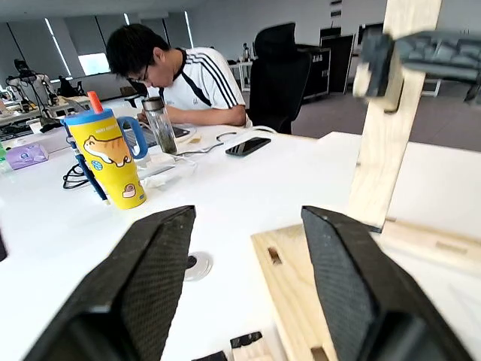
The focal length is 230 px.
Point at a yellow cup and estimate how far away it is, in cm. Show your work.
Position in the image: (99, 137)
Endpoints: (97, 113), (142, 202)
Span in the image = √((142 - 97)² + (202 - 113)²) = 100 px
Actual span ≈ 20.2 cm
Distance from the camera = focal length × actual span / span in the image = 230 × 20.2 / 100 = 46.5 cm
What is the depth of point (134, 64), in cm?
94.6
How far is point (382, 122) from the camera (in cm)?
23.5
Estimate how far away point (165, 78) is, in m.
1.047
